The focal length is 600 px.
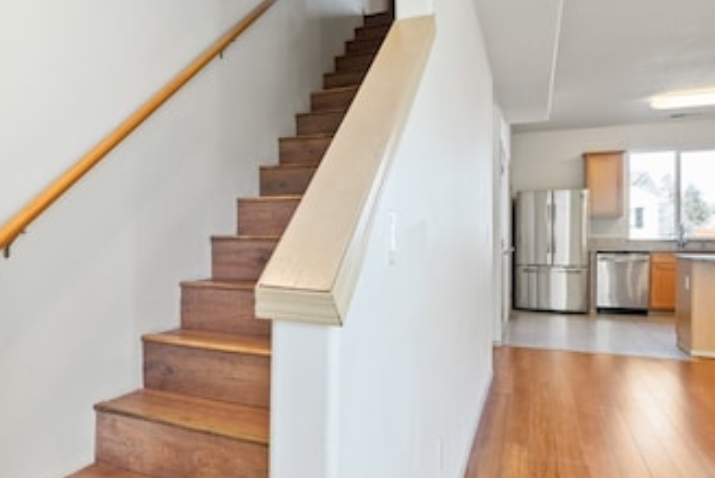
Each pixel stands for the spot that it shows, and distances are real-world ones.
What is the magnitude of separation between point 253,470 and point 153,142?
120 cm

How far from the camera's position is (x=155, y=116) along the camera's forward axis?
2144mm

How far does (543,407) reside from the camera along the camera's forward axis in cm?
410

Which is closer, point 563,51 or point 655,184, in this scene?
point 563,51

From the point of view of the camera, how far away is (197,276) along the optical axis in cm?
242

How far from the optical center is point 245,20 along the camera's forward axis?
2663 millimetres

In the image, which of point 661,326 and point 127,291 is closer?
point 127,291

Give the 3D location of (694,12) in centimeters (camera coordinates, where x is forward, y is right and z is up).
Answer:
(435, 210, 146)

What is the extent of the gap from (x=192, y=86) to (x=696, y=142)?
787 cm

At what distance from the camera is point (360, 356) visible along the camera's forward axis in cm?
111

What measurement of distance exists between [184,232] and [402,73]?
1.22 meters

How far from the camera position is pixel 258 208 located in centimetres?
263

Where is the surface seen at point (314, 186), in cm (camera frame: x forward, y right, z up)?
(115, -9, 10)

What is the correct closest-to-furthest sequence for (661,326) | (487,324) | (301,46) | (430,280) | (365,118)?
1. (365,118)
2. (430,280)
3. (301,46)
4. (487,324)
5. (661,326)

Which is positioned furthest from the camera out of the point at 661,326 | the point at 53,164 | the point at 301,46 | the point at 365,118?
the point at 661,326

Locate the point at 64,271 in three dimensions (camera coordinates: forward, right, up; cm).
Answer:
(170, -89, -10)

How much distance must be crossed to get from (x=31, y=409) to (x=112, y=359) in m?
0.36

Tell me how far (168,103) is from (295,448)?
5.42ft

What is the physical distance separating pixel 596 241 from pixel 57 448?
8266 millimetres

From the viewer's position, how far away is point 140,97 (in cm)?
204

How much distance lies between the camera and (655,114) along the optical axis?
26.2ft

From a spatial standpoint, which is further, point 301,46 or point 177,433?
point 301,46

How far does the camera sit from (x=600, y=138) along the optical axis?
29.1ft
